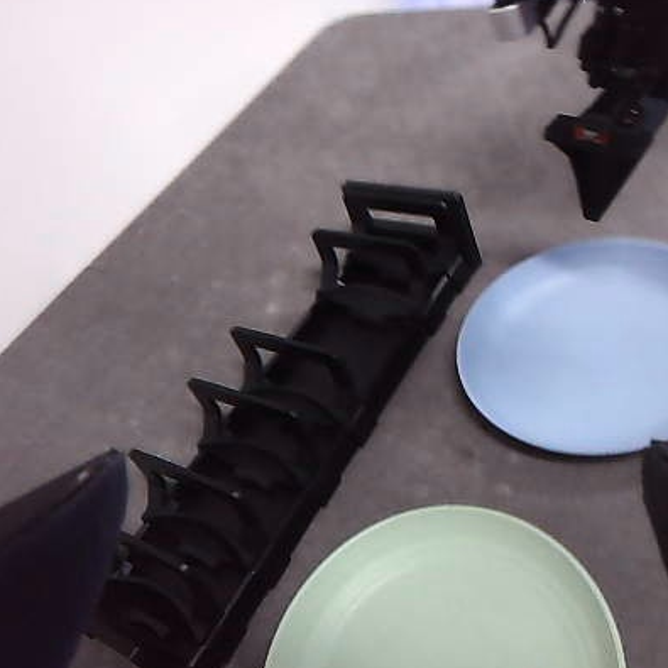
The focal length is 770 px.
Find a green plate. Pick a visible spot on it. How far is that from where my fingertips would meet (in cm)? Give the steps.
Where the fingertips would meet: at (386, 470), depth ~ 13.3 cm
Green plate: at (450, 611), depth ~ 45.5 cm
Ahead = object depth - fingertip depth = 45.5 - 13.3 = 32.2 cm
Right of the fingertips ~ 3.8 cm
Down from the fingertips ~ 14.8 cm
Distance = sqrt(ahead**2 + right**2 + down**2) = sqrt(32.2**2 + 3.8**2 + 14.8**2) = 35.6 cm
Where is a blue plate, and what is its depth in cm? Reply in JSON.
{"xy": [604, 347], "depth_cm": 55.8}
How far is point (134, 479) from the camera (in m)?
0.605
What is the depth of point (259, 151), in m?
0.913
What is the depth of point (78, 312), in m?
0.792
